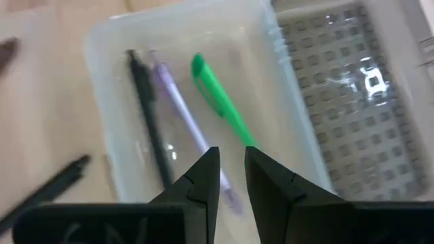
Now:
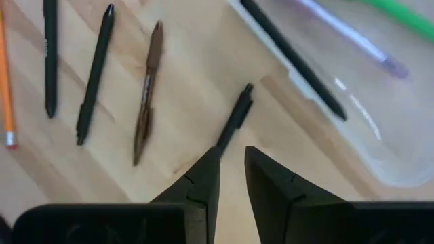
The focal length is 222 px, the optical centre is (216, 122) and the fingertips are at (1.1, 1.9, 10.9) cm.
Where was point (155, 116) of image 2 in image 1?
out of view
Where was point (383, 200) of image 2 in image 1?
out of view
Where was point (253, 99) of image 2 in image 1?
[85, 173]
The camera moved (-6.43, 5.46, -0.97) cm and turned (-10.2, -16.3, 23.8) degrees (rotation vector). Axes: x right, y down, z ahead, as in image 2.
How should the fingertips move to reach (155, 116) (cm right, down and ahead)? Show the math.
In image 1: out of view, so can't triangulate
Estimated depth ≈ 22.2 cm
Right of the camera = (x - centre x) × depth / focal length = (155 - 216) × 22.2 / 222 = -6.1 cm
Down from the camera = (y - centre y) × depth / focal length = (116 - 122) × 22.2 / 222 = -0.6 cm
Offset = (right, down, depth) - fingertips = (-6.1, -0.6, 22.2) - (1.1, 1.9, 10.9) = (-7.2, -2.5, 11.3) cm
Between the fingers? no
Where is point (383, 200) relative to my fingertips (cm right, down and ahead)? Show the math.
In image 1: out of view, so can't triangulate
Estimated depth ≈ 19.2 cm
Right of the camera ≈ 14.7 cm
Down from the camera ≈ 6.9 cm
Offset = (right, down, depth) - fingertips = (14.7, 6.9, 19.2) - (1.1, 1.9, 10.9) = (13.6, 5.0, 8.3) cm
Between the fingers? no
